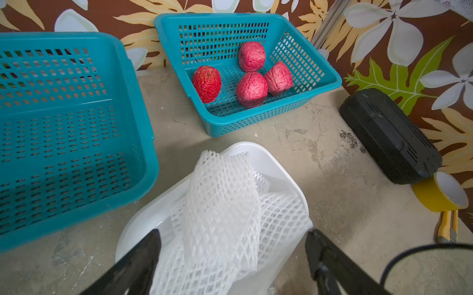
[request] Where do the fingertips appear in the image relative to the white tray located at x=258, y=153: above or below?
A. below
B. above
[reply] A
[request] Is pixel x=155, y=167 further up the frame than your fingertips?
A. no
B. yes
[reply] B
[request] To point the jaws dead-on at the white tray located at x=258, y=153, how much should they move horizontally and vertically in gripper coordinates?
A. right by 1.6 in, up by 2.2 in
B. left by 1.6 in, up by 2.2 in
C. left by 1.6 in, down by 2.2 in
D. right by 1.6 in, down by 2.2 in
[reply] D
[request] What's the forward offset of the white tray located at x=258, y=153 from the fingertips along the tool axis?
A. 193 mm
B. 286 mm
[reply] A
